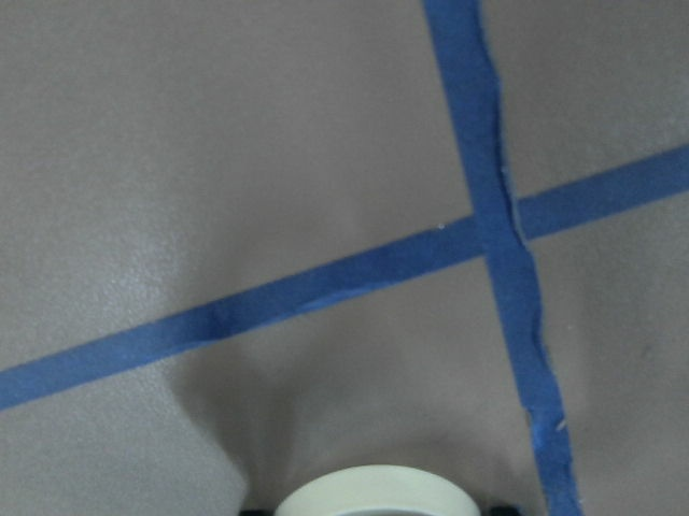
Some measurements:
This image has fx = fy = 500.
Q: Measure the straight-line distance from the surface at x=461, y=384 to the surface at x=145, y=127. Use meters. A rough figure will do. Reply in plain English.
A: Straight-line distance, the surface at x=461, y=384 to the surface at x=145, y=127: 0.11 meters.
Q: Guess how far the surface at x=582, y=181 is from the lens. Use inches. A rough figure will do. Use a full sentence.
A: From the viewpoint of this photo, the surface at x=582, y=181 is 5 inches away.
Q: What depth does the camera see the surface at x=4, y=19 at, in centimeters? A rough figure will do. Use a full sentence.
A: The surface at x=4, y=19 is at a depth of 10 centimeters.
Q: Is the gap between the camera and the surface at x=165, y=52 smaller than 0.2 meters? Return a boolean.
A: True
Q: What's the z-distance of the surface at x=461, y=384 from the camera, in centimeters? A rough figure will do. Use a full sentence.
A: In camera coordinates, the surface at x=461, y=384 has a depth of 15 centimeters.
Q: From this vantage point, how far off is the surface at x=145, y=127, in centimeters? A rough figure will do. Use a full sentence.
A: In this image, the depth of the surface at x=145, y=127 is roughly 11 centimeters.
